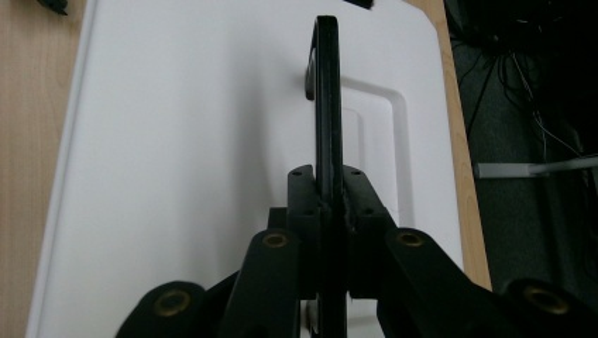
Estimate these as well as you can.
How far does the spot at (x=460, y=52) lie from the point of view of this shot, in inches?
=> The estimated depth of the spot at (x=460, y=52) from the camera is 54.6 in.
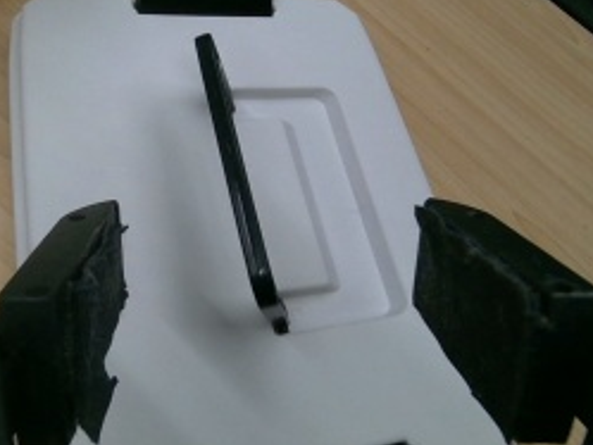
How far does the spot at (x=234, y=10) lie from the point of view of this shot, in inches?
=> The estimated depth of the spot at (x=234, y=10) from the camera is 9.9 in.
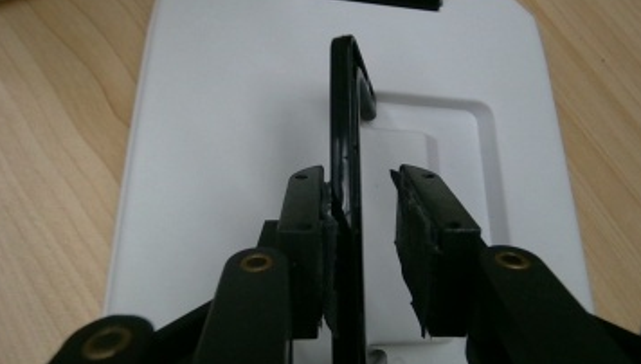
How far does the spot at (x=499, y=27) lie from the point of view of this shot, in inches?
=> The estimated depth of the spot at (x=499, y=27) from the camera is 7.1 in.
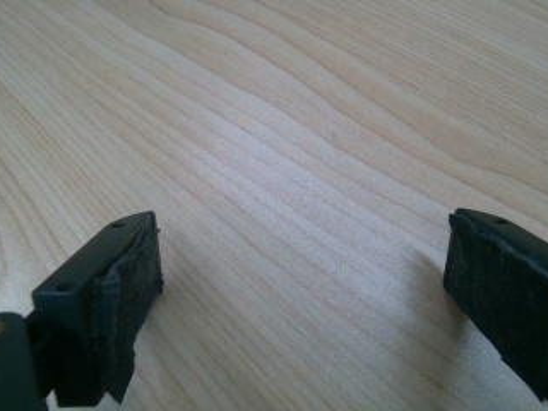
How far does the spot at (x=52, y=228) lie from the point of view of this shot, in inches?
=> The estimated depth of the spot at (x=52, y=228) from the camera is 4.4 in.
